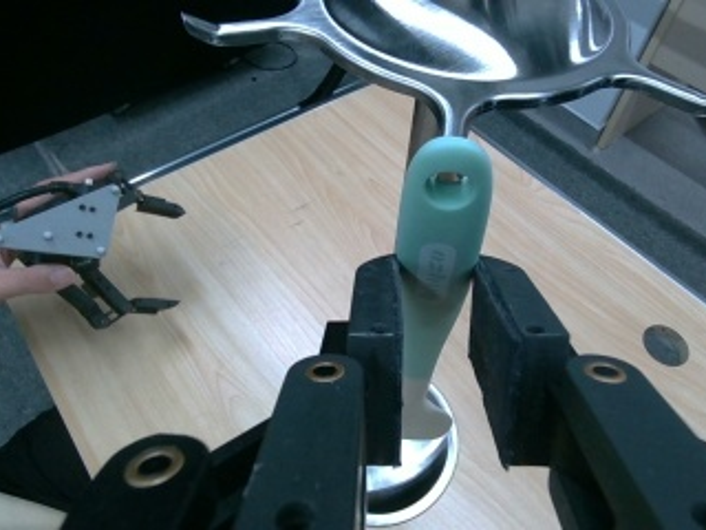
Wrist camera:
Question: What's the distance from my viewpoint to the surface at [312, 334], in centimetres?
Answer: Its depth is about 50.1 centimetres.

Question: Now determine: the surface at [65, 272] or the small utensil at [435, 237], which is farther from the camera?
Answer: That would be the surface at [65, 272].

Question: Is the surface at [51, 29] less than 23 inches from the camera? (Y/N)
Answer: N.

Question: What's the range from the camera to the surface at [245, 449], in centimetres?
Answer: Somewhere near 6.8 centimetres.

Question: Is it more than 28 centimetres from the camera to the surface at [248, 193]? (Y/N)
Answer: Y.

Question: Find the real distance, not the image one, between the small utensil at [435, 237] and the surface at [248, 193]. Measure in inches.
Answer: ~21.5 inches

